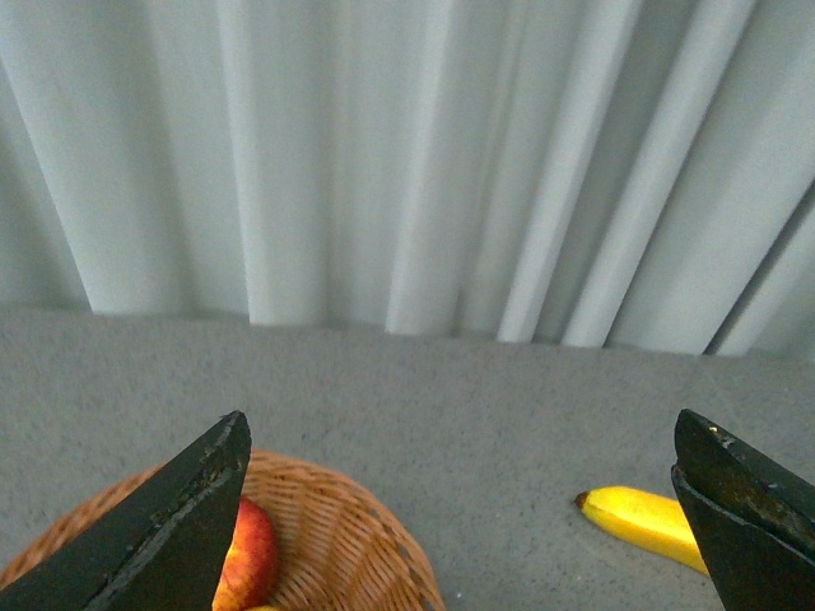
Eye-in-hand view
[INFO] forward TCP travel left to the apple basket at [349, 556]: 11 cm
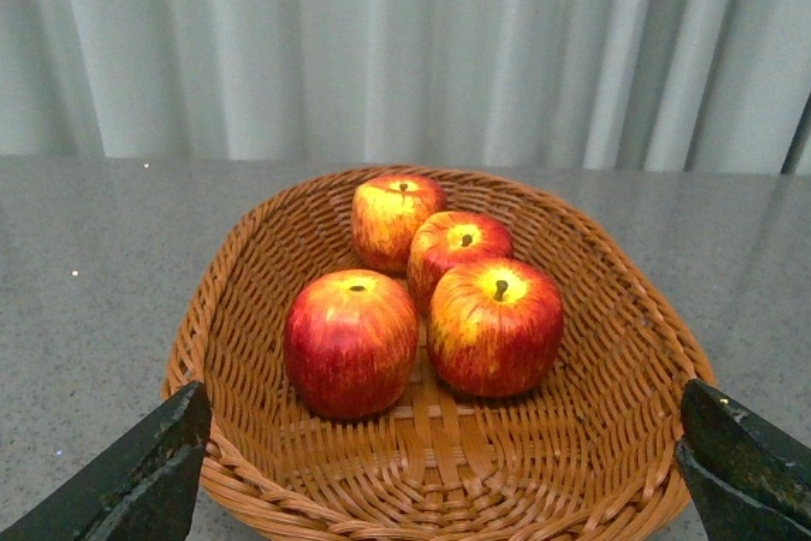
[INFO] forward TCP travel left to the apple basket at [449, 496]: 9 cm
